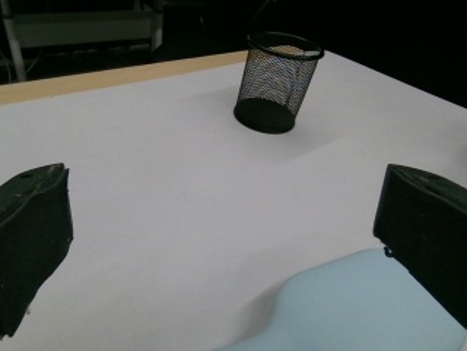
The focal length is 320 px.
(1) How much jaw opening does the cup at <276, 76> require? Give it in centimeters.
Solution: 7.4 centimeters
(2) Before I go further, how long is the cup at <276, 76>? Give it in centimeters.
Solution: 12.6 centimeters
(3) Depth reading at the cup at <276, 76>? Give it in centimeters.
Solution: 35.4 centimeters
